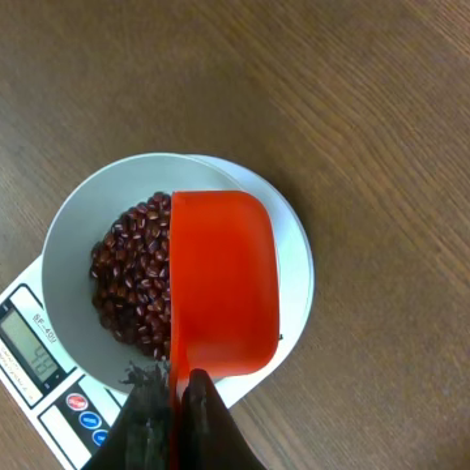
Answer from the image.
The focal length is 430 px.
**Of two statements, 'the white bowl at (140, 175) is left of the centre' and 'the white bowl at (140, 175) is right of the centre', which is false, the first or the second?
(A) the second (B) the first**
A

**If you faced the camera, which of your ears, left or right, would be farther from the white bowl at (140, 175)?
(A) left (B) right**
A

